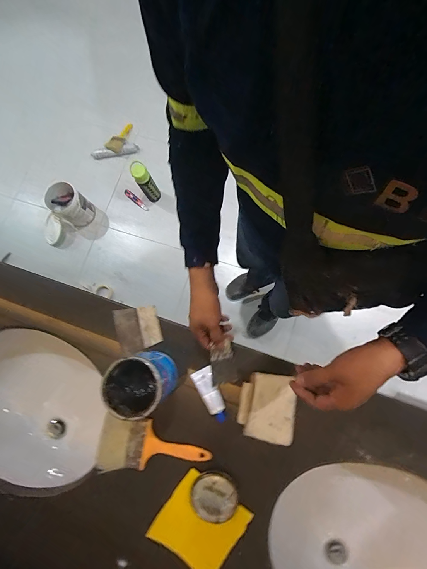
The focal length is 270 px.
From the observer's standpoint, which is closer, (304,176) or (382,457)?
(304,176)

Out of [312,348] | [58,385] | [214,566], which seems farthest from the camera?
[312,348]

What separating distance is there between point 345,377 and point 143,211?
1.499 metres

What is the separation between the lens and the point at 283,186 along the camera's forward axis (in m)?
0.399

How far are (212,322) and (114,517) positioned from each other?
571mm

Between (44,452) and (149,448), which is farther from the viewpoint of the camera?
(44,452)

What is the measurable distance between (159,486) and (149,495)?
1.16 inches

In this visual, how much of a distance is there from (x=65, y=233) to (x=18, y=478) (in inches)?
49.22

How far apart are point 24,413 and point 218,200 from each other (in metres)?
0.764

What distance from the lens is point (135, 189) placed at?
1590mm

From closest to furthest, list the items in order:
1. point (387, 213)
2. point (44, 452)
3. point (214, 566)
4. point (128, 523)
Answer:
point (387, 213) → point (214, 566) → point (128, 523) → point (44, 452)

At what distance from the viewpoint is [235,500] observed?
0.518 meters

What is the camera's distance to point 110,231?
1.564 metres

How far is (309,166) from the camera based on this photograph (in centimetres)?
37.8

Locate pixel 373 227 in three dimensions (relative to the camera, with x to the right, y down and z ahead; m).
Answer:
(0.217, -0.078, 0.364)

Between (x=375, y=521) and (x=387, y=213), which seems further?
(x=375, y=521)

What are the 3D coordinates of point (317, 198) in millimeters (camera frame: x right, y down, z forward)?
(152, -126, 388)

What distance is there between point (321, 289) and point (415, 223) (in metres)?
0.148

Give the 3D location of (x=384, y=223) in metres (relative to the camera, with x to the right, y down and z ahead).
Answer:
(0.228, -0.082, 0.356)

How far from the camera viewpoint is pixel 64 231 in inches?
61.29

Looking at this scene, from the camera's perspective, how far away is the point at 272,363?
607 millimetres

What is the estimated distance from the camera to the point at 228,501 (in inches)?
20.49

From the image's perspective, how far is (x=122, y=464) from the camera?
0.546 m
